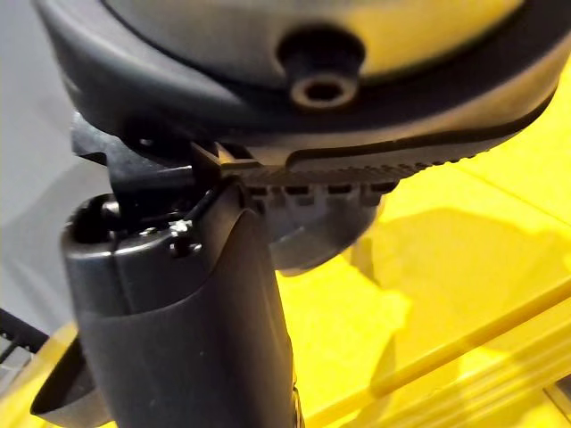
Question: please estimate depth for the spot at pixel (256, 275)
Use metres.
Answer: 0.071 m

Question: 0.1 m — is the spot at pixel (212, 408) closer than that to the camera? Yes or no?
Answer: Yes

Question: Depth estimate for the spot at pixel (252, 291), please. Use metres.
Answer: 0.068 m

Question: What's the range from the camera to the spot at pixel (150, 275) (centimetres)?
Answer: 5.0 cm

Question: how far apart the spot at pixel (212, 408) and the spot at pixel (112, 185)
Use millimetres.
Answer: 54 mm

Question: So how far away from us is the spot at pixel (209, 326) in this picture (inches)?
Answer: 2.2 in

